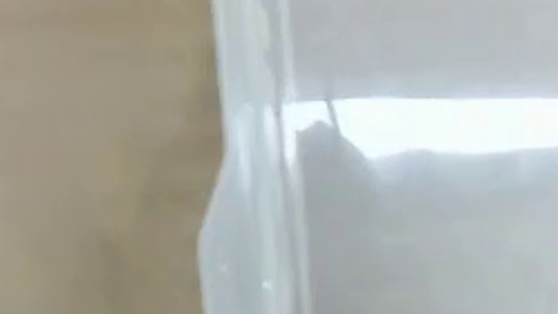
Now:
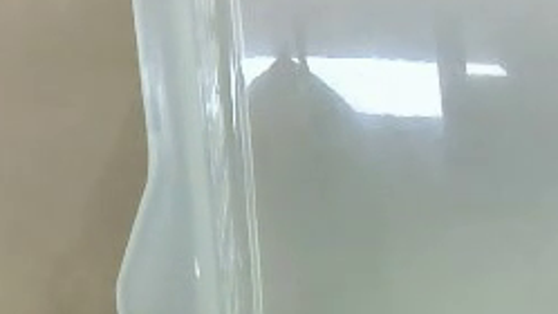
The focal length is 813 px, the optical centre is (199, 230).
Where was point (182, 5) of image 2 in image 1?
moved
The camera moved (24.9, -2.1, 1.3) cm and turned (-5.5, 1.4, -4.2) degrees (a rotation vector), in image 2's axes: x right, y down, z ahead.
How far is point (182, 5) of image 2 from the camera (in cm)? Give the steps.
Match in image 1: it moved, so can't triangulate
Depth by eye ~ 10.3 cm
